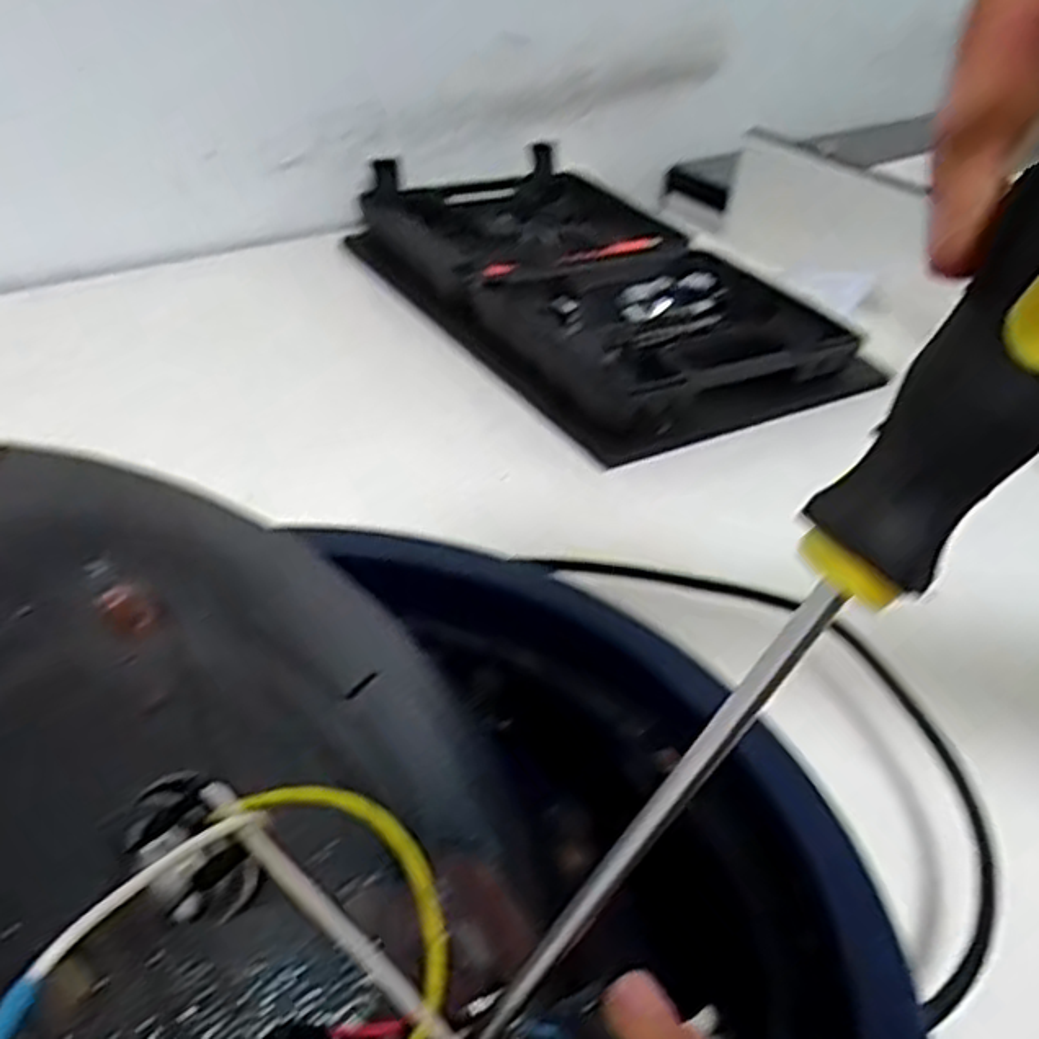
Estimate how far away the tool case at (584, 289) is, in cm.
71.6
